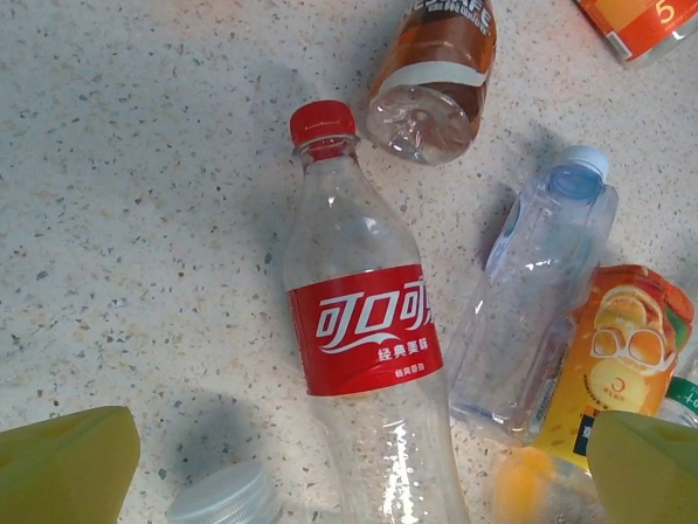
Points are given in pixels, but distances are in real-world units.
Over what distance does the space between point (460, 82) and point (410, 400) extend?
14.4cm

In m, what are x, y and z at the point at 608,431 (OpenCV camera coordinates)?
(0.049, 0.032, 0.085)

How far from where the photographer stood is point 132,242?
0.203 meters

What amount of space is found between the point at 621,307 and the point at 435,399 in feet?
0.440

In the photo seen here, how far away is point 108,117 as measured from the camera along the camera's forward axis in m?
0.208

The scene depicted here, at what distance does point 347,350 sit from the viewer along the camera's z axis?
0.580 feet

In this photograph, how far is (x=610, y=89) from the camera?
0.358 metres

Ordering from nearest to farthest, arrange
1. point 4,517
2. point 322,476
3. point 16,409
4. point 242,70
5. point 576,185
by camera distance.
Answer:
1. point 4,517
2. point 16,409
3. point 322,476
4. point 242,70
5. point 576,185

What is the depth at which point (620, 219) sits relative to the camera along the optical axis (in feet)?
1.098

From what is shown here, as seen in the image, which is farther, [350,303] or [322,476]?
[322,476]

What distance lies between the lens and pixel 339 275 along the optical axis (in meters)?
0.182

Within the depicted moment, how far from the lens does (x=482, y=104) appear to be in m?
0.225

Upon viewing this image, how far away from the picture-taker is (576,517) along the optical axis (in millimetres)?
210

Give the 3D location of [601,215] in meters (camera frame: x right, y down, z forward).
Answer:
(0.149, -0.027, 0.265)

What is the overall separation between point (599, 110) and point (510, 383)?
241 mm

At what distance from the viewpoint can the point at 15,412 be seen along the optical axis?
176 millimetres

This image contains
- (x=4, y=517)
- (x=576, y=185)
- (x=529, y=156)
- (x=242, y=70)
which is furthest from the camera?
(x=529, y=156)

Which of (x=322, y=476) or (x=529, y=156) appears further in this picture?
(x=529, y=156)

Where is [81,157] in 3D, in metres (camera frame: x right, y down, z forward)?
(-0.118, -0.046, 0.201)

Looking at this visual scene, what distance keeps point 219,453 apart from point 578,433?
171 mm

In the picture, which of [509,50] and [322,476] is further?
[509,50]

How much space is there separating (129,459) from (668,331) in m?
0.266

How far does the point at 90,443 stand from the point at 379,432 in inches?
4.90
